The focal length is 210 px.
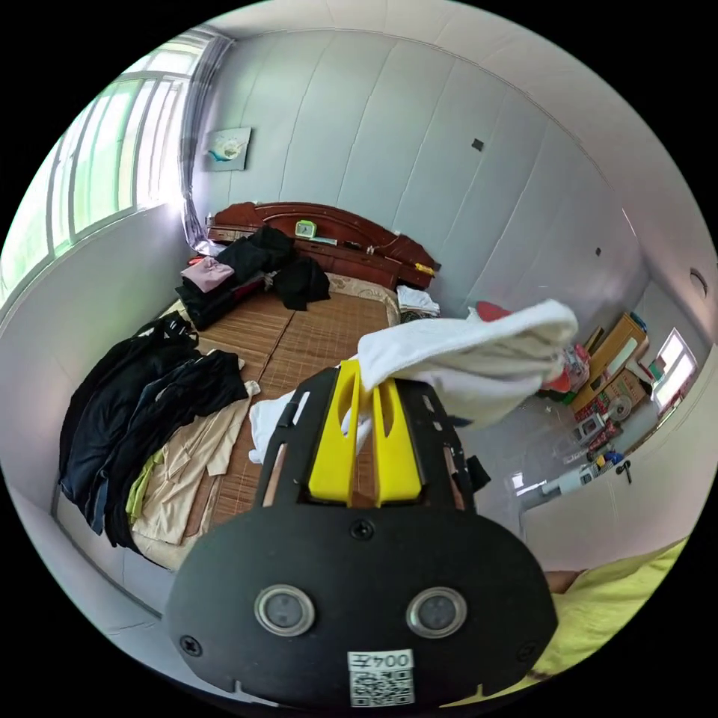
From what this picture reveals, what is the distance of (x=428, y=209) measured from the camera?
5.734ft

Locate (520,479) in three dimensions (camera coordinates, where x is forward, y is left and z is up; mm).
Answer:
(1706, -1721, -1240)

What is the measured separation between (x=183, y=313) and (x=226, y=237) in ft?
3.997

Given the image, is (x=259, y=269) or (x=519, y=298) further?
(x=519, y=298)

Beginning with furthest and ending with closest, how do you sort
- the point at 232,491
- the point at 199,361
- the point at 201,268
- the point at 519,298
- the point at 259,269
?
the point at 519,298, the point at 259,269, the point at 201,268, the point at 199,361, the point at 232,491

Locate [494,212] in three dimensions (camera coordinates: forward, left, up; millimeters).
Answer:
(1642, -1433, 1667)

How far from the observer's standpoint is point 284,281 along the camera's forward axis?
5.213 ft

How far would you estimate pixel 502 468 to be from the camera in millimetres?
1768

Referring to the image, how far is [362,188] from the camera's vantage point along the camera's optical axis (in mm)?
1643

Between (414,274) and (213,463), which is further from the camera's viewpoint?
(414,274)

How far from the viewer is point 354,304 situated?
1.883m

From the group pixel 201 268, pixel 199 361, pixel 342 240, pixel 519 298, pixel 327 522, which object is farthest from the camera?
pixel 519 298

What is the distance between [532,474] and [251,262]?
354.7 centimetres

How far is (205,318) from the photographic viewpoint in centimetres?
118.6

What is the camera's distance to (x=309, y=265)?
1658 millimetres

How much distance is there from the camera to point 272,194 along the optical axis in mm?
1667

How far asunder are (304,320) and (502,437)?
8.070ft

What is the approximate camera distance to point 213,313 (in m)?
1.237

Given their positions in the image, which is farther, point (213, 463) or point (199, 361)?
point (199, 361)

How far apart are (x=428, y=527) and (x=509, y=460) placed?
262.5 cm

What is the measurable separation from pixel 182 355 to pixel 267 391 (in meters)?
0.545

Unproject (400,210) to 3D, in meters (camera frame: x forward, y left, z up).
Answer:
(1.785, -0.386, 1.584)

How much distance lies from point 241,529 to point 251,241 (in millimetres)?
1960
